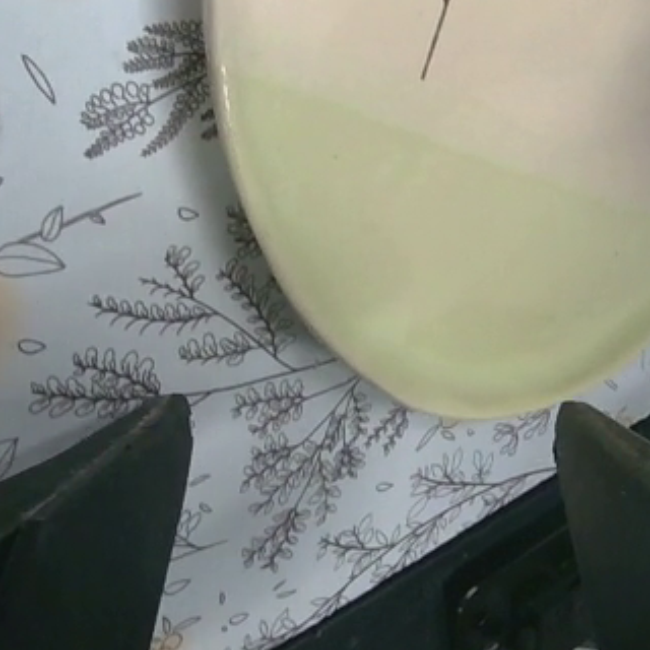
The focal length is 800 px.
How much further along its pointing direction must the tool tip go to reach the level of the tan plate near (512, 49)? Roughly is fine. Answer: That'd be 0.08 metres.
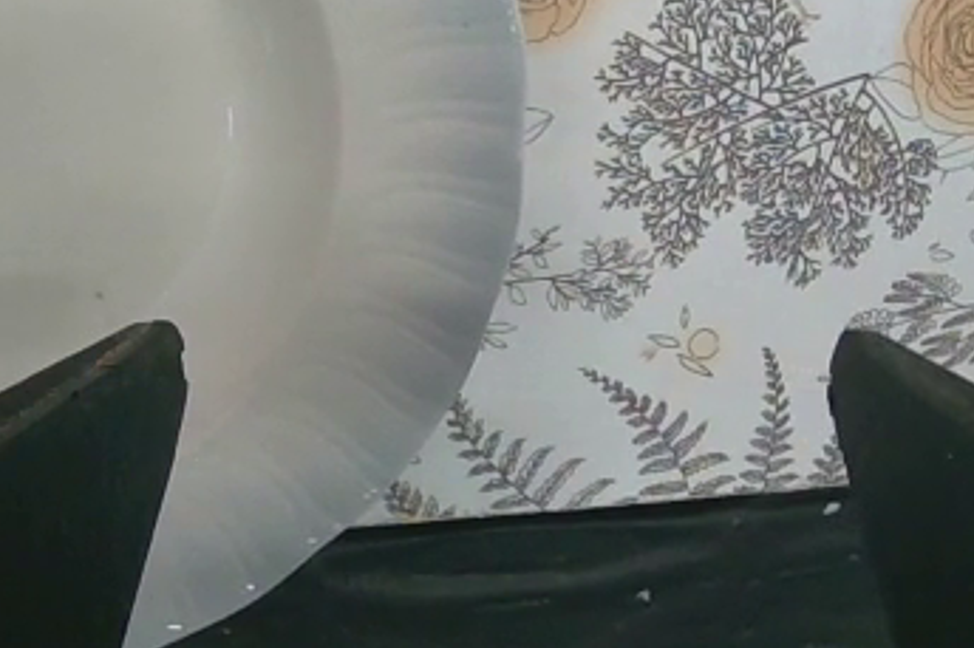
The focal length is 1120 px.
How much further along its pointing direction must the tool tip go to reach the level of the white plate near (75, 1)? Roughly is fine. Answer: That'd be 0.06 metres.
